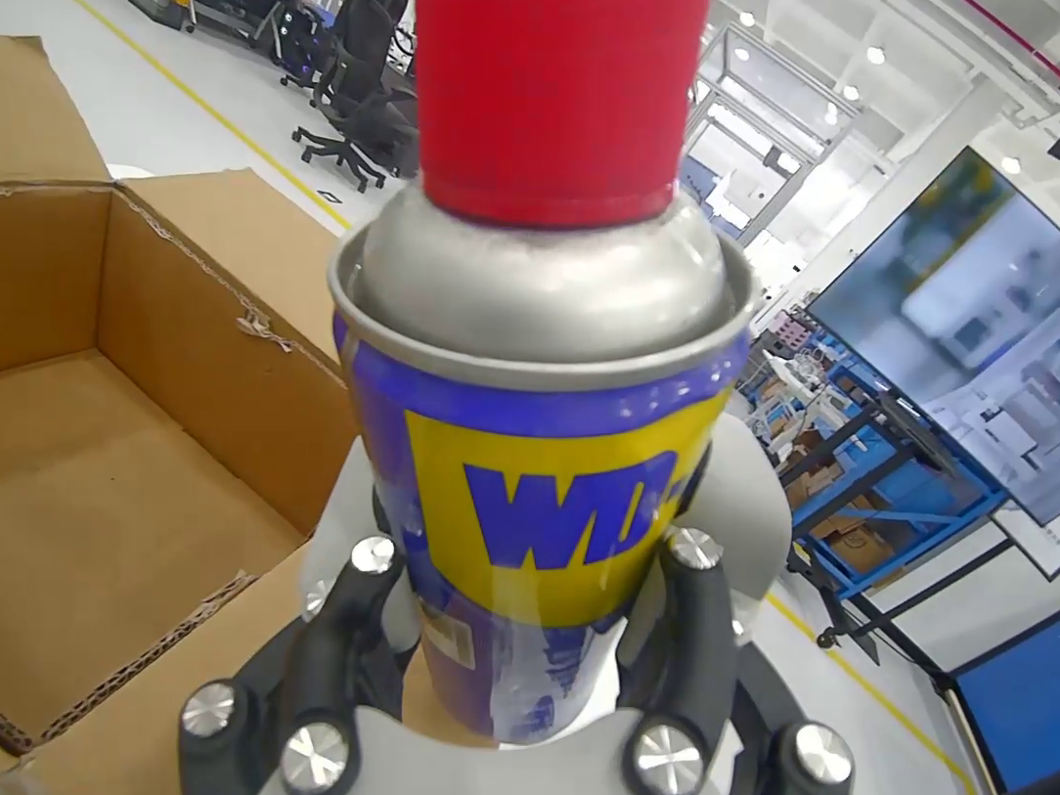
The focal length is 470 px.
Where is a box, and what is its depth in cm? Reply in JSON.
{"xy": [125, 408], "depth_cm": 37.7}
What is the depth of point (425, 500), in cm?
7.4
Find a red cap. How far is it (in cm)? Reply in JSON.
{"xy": [555, 53], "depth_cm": 4.6}
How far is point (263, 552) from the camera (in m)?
0.362
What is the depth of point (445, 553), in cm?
8.0
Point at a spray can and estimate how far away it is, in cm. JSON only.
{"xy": [543, 339], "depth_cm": 5.7}
